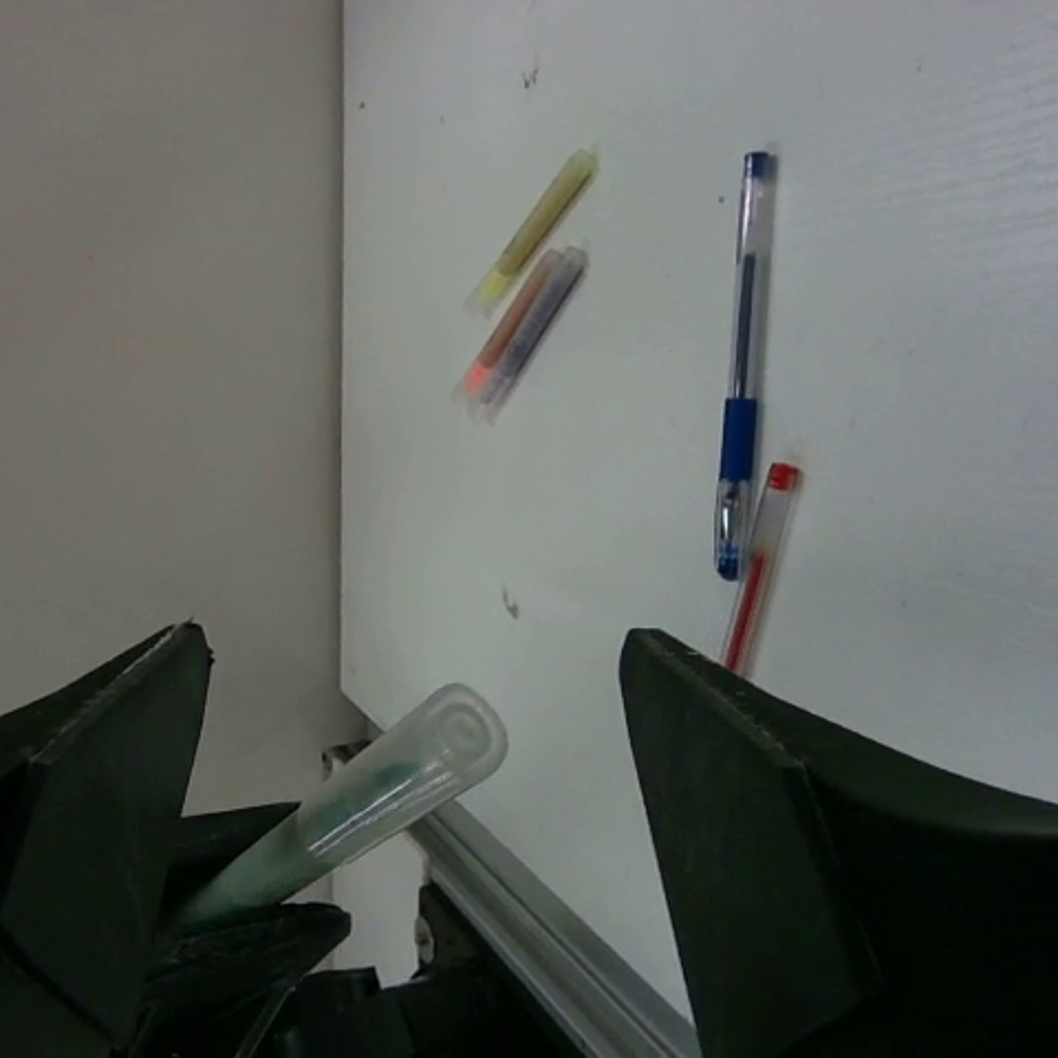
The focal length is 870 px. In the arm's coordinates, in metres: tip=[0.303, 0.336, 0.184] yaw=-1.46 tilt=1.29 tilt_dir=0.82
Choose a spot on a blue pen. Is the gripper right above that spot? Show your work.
Blue pen: at (754, 219)
Where the gripper would land: (1051, 592)
Gap right in the image ≈ -0.099 m
Gap up in the image ≈ 0.122 m
Image right, in the arm's axes = (cos(yaw), sin(yaw)) = (cos(-1.46), sin(-1.46)) = (0.111, -0.994)
Image up, in the arm's axes = (-sin(yaw), cos(yaw)) = (0.994, 0.111)
Move = gap right × image right + gap up × image up = -0.099 × (0.111, -0.994) + 0.122 × (0.994, 0.111) = (0.110, 0.112) m
Target = tip + move = (0.303, 0.336) + (0.110, 0.112) = (0.413, 0.448) m
Distance to move = √(0.110² + 0.112²) = 0.157 m
Lined up (within 0.02 m)? 0.157 ≥ 0.02, so no
